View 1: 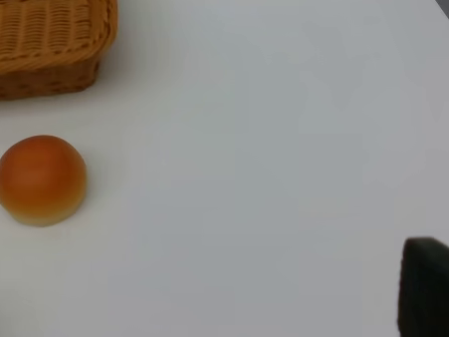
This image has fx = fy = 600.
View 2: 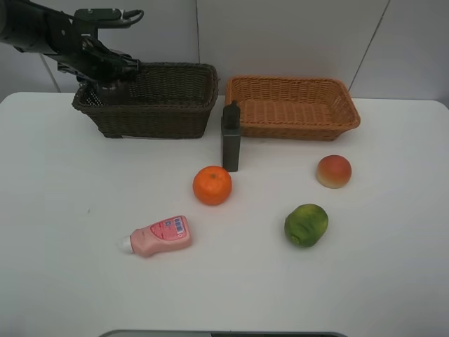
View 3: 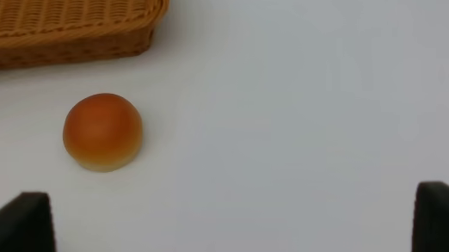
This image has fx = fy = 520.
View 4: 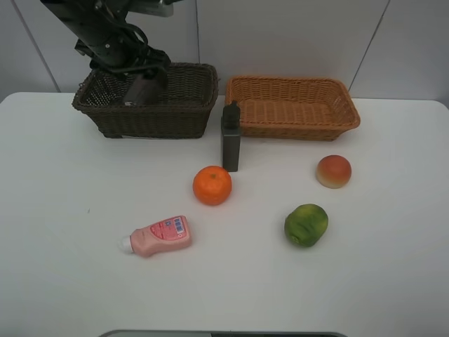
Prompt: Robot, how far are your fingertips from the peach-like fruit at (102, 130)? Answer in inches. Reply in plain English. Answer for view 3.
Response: The peach-like fruit at (102, 130) is located 12.5 inches from the end effector's fingertips.

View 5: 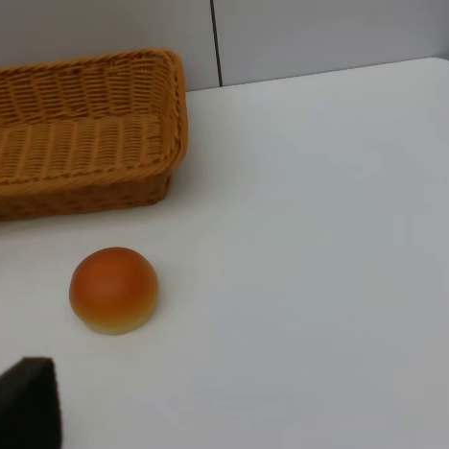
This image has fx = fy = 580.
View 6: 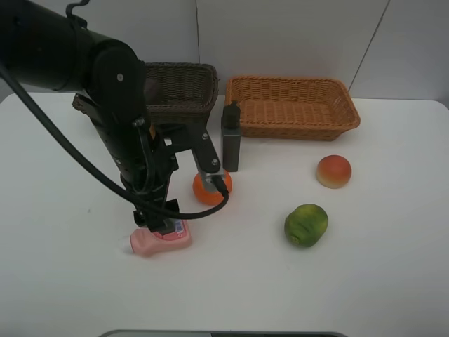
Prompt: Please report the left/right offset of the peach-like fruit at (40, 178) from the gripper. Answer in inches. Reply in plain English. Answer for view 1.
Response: Measured sideways from the fingers, the position of the peach-like fruit at (40, 178) is 3.7 inches to the left.

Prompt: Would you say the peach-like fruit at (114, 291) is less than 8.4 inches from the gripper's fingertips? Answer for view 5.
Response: No.

